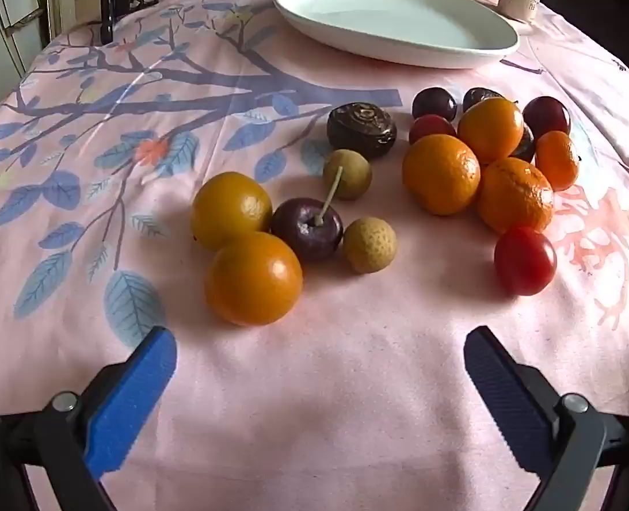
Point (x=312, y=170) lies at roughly 7.6 inches from the camera.
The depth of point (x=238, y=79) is 9.7 inches.
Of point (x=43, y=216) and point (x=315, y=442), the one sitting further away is point (x=43, y=216).
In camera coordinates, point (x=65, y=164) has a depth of 7.8 inches.
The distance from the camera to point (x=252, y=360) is 5.3 inches.
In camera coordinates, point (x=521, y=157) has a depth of 7.2 inches.
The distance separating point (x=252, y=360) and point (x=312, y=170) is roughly 4.3 inches.
